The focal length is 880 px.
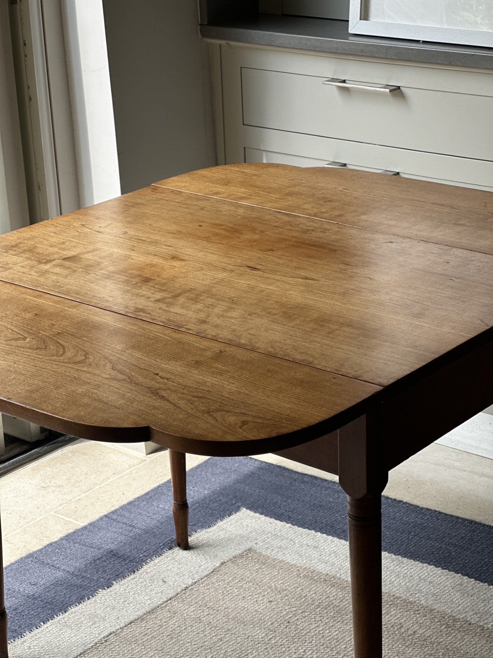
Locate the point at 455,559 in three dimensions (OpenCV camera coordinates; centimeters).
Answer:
(49, 54, 208)

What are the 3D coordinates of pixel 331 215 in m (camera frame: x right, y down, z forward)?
(0.16, -0.22, 1.70)

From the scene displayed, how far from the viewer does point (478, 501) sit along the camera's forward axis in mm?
2328

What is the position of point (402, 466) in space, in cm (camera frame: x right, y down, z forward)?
(44, 39, 251)

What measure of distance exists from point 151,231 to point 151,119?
1030mm

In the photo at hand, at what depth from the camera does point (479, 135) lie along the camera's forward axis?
2312 mm

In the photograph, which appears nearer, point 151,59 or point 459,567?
point 459,567

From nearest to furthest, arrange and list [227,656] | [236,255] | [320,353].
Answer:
[320,353] < [236,255] < [227,656]

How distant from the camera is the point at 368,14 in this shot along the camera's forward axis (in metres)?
2.53

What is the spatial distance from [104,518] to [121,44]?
1272 millimetres

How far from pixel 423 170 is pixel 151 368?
154 centimetres

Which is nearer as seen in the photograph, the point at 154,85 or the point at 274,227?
the point at 274,227

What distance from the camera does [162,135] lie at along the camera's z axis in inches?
103

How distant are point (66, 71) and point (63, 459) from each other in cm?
112

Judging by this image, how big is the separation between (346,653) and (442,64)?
1.48 metres

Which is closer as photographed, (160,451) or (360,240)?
(360,240)

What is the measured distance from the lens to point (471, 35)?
2322mm

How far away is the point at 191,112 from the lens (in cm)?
271

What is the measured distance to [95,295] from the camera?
1353 millimetres

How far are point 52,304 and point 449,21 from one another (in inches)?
61.3

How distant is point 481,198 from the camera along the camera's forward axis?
1788 millimetres

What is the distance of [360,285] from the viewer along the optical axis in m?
1.37

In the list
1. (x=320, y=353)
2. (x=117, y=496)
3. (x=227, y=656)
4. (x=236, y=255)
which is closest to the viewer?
(x=320, y=353)
